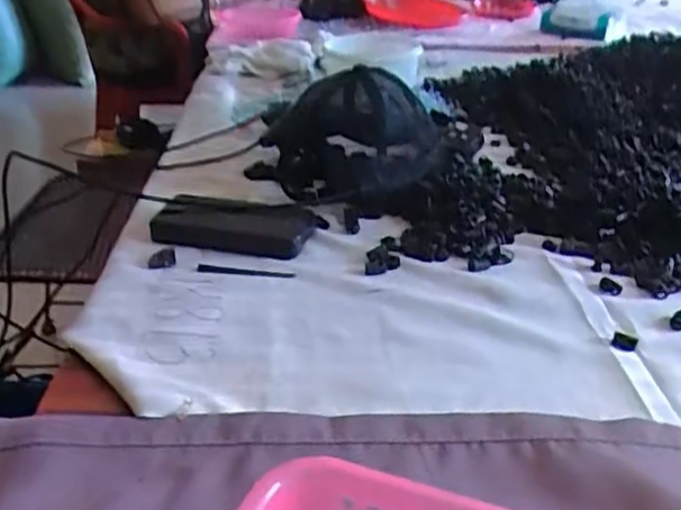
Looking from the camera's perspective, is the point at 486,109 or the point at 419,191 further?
the point at 486,109

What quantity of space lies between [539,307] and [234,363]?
26.9 centimetres

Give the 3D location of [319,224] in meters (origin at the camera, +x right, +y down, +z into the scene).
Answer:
(-0.022, -0.033, 0.776)

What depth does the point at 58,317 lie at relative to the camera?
1477 millimetres

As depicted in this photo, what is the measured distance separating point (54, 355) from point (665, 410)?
90.4 cm

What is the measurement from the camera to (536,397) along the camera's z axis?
1.726ft

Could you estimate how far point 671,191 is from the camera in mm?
733

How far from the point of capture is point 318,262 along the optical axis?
72.0 centimetres

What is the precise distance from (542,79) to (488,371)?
63.8 cm

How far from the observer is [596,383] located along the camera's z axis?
547mm

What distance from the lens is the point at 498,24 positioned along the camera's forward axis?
1719mm

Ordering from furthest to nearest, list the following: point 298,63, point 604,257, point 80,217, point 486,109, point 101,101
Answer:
point 101,101
point 298,63
point 486,109
point 80,217
point 604,257

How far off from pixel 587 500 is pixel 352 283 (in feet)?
1.001

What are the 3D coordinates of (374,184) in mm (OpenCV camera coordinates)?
(37, -77, 792)

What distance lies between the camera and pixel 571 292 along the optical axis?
65.7 centimetres

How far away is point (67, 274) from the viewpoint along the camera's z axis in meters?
1.006

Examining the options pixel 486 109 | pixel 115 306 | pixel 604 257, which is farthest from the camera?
pixel 486 109

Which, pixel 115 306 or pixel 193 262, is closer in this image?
pixel 115 306

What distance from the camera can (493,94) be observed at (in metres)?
1.070

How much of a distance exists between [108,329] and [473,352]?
0.302 metres

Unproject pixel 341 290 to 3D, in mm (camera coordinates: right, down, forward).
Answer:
(1, 33, 674)

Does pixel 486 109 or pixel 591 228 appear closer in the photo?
pixel 591 228

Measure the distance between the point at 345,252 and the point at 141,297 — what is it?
0.675ft
